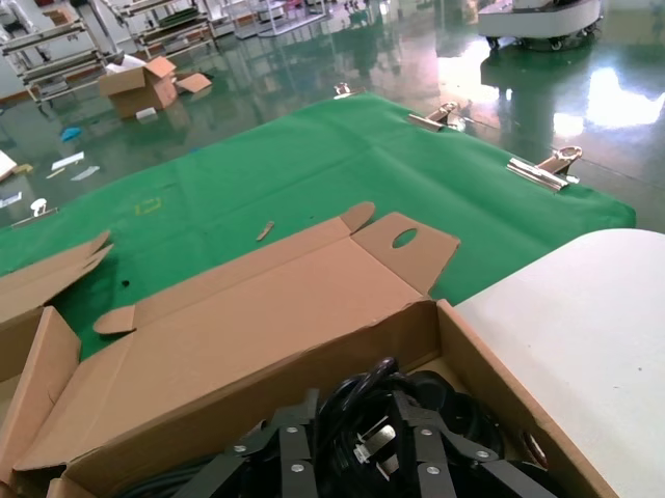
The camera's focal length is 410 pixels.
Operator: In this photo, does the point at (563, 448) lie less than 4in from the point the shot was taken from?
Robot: No.
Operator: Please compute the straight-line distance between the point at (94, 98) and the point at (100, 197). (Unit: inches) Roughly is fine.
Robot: 224in.
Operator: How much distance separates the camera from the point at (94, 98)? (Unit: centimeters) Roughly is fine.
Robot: 528cm.
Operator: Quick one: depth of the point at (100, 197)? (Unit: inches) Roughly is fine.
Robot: 27in.
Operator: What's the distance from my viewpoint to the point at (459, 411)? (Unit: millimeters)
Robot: 213mm.
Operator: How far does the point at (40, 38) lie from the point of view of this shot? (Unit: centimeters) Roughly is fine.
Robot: 529cm.
